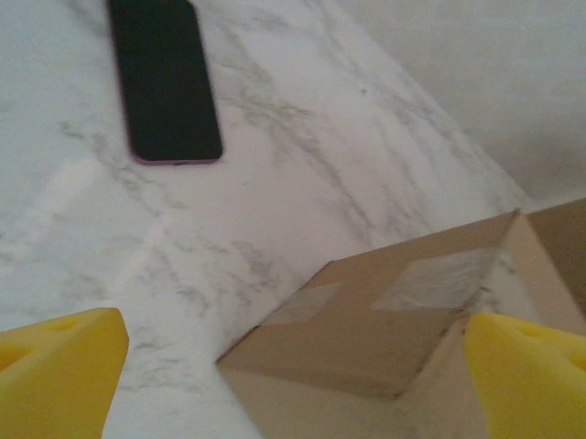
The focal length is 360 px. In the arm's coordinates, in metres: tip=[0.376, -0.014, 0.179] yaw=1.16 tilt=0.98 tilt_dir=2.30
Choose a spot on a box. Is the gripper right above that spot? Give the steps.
Box: at (357, 358)
Going straight down, the gripper lands at: (156, 335)
Error right in the image ≈ 0.060 m
Error up in the image ≈ -0.009 m
Image right, in the arm's axes = (cos(yaw), sin(yaw)) = (cos(1.16), sin(1.16)) = (0.399, 0.917)
Image up, in the arm's axes = (-sin(yaw), cos(yaw)) = (-0.917, 0.399)
Move = error right × image right + error up × image up = 0.060 × (0.399, 0.917) + (-0.009) × (-0.917, 0.399) = (0.032, 0.051) m
Goal = tip + move = (0.376, -0.014) + (0.032, 0.051) = (0.408, 0.037) m
Distance to move = √(0.032² + 0.051²) = 0.060 m
Lined up (within 0.02 m)? 0.060 ≥ 0.02, so no
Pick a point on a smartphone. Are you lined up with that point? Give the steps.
Smartphone: at (168, 100)
Going straight down, the gripper lands at: (156, 335)
Error right in the image ≈ -0.016 m, ignoring height (the point only appears right of the landing spot because of the viewpoint)
Error up in the image ≈ 0.170 m
Image right, in the arm's axes = (cos(yaw), sin(yaw)) = (cos(1.16), sin(1.16)) = (0.399, 0.917)
Image up, in the arm's axes = (-sin(yaw), cos(yaw)) = (-0.917, 0.399)
Move = error right × image right + error up × image up = -0.016 × (0.399, 0.917) + 0.170 × (-0.917, 0.399) = (-0.162, 0.053) m
Goal = tip + move = (0.376, -0.014) + (-0.162, 0.053) = (0.214, 0.039) m
Distance to move = √((-0.162)² + 0.053²) = 0.170 m
Lined up (within 0.02 m)? 0.170 ≥ 0.02, so no
